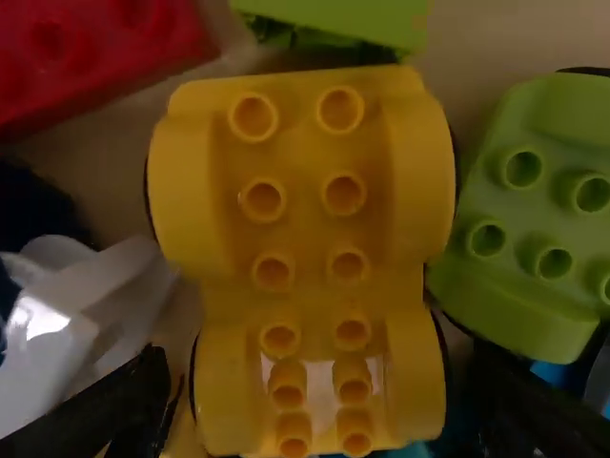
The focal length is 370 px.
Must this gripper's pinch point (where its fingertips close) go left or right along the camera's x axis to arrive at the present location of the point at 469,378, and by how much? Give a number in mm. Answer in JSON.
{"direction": "right", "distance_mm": 39}

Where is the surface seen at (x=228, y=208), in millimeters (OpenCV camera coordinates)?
(-15, -4, 66)

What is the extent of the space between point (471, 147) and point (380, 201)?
34 millimetres

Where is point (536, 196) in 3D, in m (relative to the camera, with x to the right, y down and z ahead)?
(0.048, -0.008, 0.080)

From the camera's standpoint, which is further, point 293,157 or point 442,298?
point 442,298

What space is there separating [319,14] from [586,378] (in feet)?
0.333

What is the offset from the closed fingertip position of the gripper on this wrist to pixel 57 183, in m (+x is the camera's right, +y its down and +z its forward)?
(-0.070, -0.048, 0.005)

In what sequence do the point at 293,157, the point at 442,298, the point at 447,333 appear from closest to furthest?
the point at 293,157 < the point at 442,298 < the point at 447,333

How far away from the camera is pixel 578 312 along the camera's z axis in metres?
0.081

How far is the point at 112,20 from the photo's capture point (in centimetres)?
7.1

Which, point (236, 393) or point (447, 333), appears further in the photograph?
point (447, 333)

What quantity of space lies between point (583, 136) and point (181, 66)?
0.289ft

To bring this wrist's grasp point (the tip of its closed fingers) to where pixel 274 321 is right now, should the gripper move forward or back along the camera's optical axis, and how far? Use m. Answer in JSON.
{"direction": "back", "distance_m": 0.018}

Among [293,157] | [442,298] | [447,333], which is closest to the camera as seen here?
[293,157]

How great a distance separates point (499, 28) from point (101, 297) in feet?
0.359

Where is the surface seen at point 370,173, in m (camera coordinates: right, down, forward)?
(0.010, -0.011, 0.067)

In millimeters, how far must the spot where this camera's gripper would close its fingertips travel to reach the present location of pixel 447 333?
45

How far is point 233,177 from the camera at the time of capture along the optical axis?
66mm

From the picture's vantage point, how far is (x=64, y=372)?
0.068 metres

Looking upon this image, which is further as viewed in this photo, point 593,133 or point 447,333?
point 447,333

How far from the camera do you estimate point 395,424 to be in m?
0.079

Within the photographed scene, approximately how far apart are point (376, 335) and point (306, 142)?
0.142 ft

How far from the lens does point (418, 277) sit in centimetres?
7.7

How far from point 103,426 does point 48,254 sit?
0.043 metres

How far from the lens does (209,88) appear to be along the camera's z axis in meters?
0.069

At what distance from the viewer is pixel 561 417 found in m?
0.060

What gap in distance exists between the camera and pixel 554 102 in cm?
7.7
